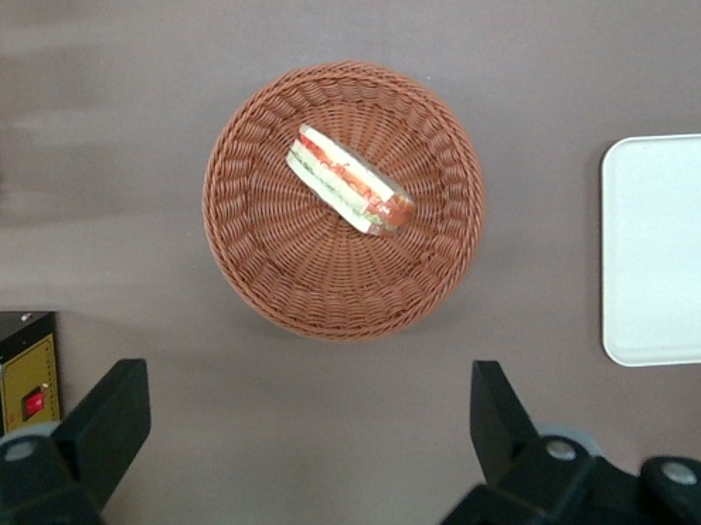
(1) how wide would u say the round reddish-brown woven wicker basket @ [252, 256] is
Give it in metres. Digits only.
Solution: 0.293
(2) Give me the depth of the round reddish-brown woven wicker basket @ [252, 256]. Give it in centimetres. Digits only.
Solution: 61.0
